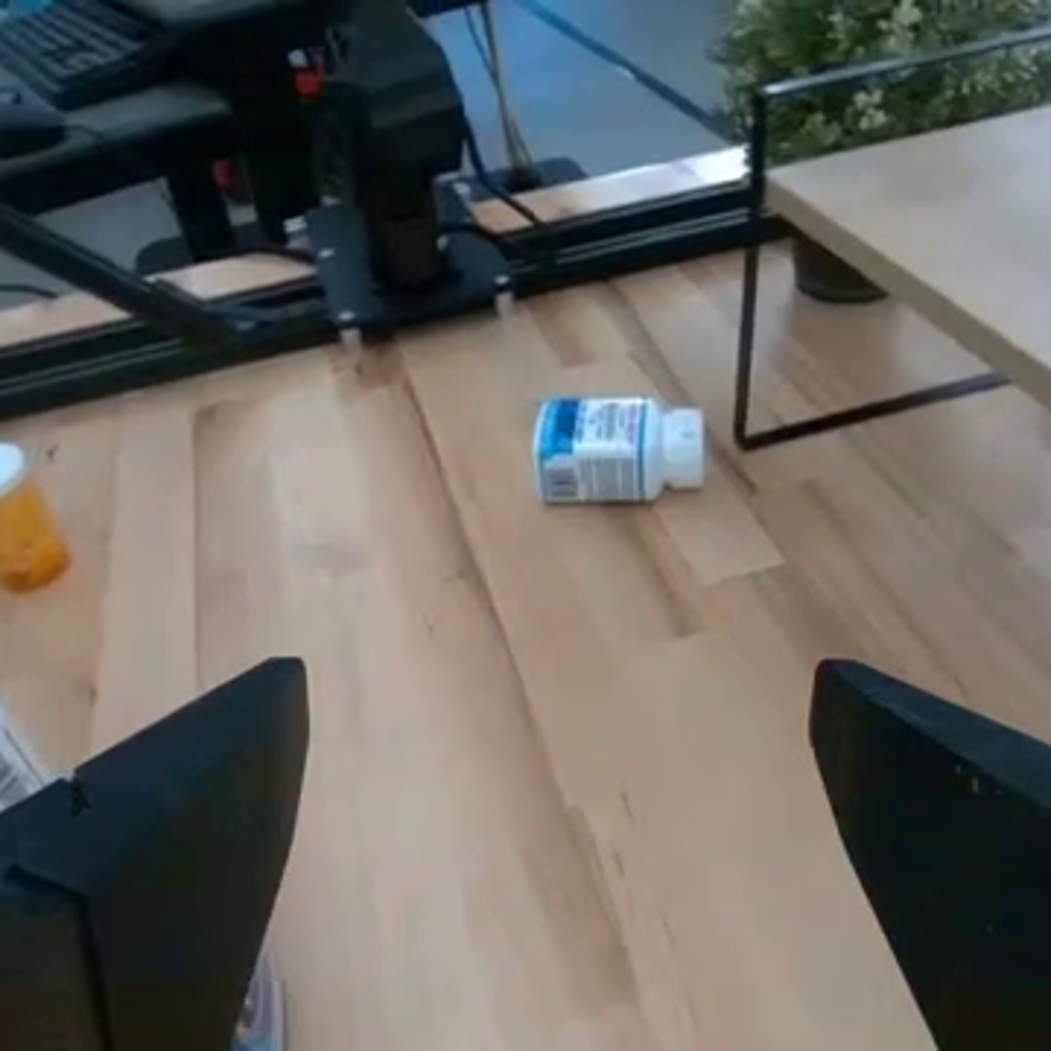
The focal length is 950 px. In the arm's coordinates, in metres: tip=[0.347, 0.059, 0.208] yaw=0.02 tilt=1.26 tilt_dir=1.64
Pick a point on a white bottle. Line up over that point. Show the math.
White bottle: pixel (620, 448)
Where the gripper would land: below the image
Error right in the image ≈ 0.029 m
Error up in the image ≈ 0.310 m
Image right, in the arm's axes = (cos(yaw), sin(yaw)) = (cos(0.02), sin(0.02)) = (1.000, 0.020)
Image up, in the arm's axes = (-sin(yaw), cos(yaw)) = (-0.020, 1.000)
Move = error right * image right + error up * image up = 0.029 * (1.000, 0.020) + 0.310 * (-0.020, 1.000) = (0.023, 0.311) m
New position = tip + move = (0.347, 0.059) + (0.023, 0.311) = (0.370, 0.370) m
Distance to move = sqrt(0.023^2 + 0.311^2) = 0.312 m
Lined up before the move (within 0.02 m)? 0.312 >= 0.02, so no
